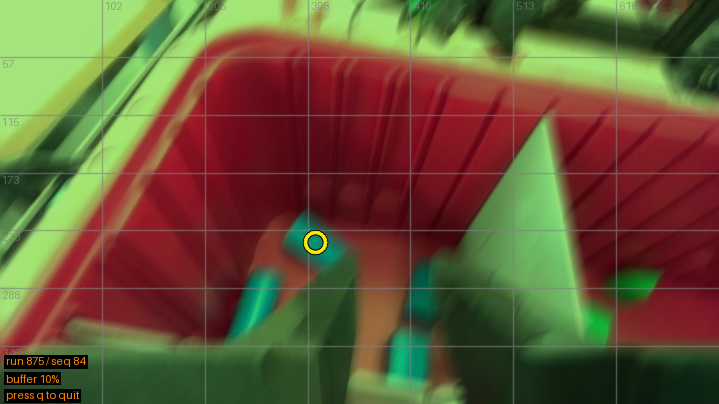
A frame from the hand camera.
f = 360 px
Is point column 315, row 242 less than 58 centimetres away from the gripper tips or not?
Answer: yes
